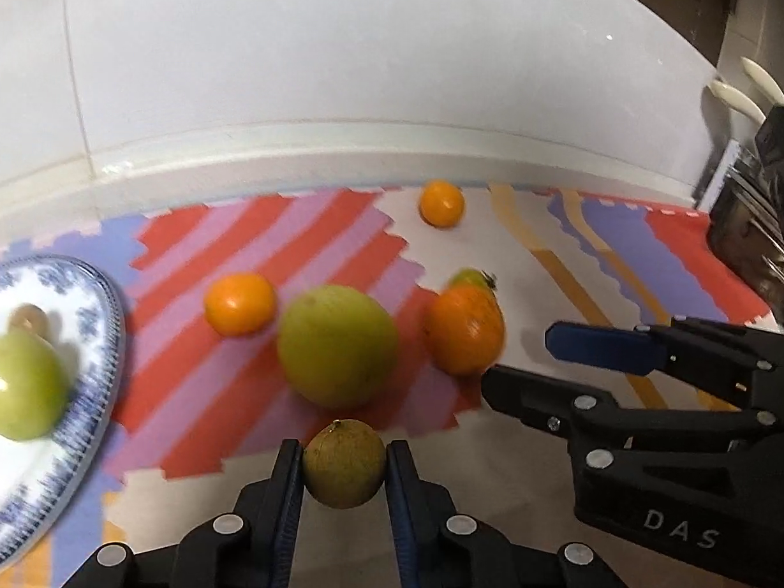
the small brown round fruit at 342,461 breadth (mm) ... 23
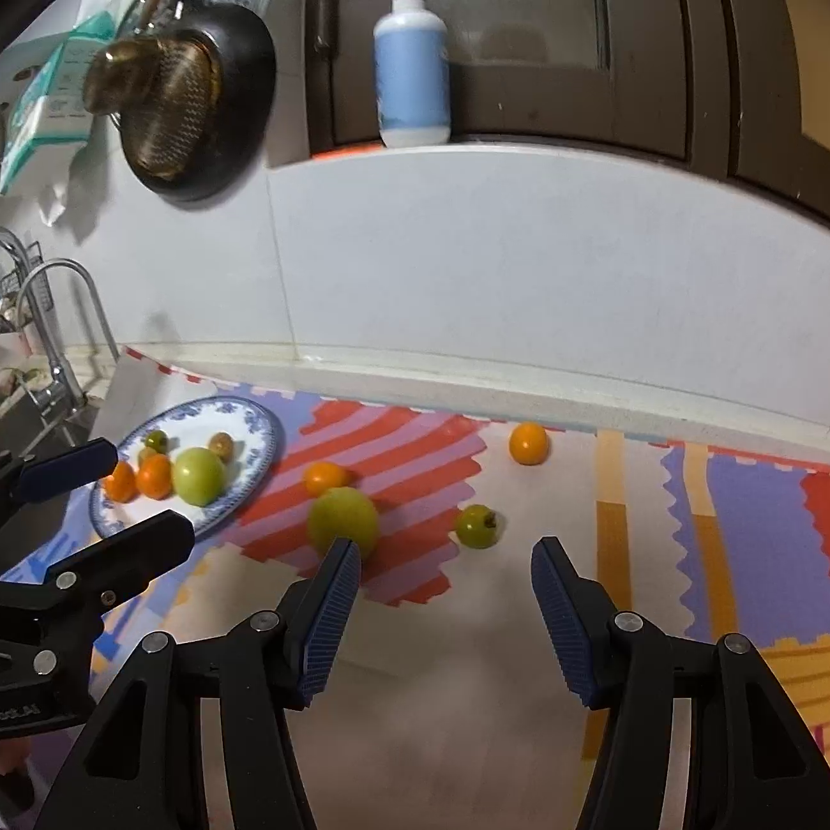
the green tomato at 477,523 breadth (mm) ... 28
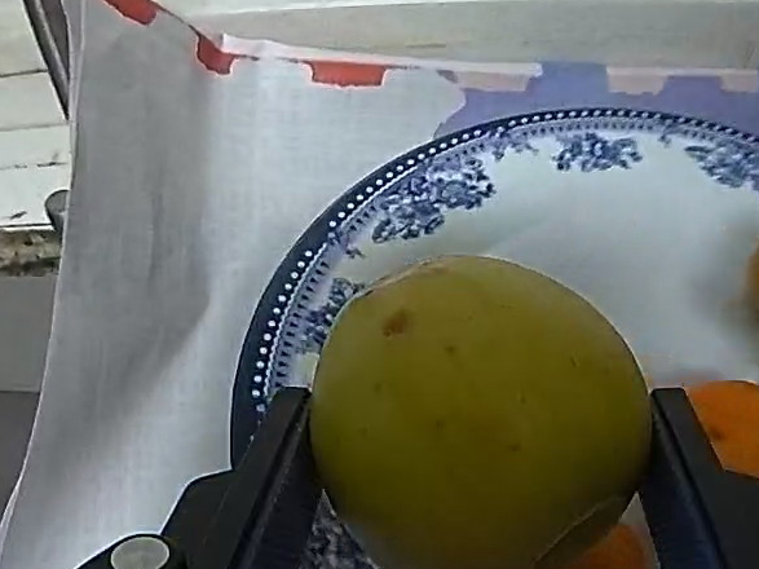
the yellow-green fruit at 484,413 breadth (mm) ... 43
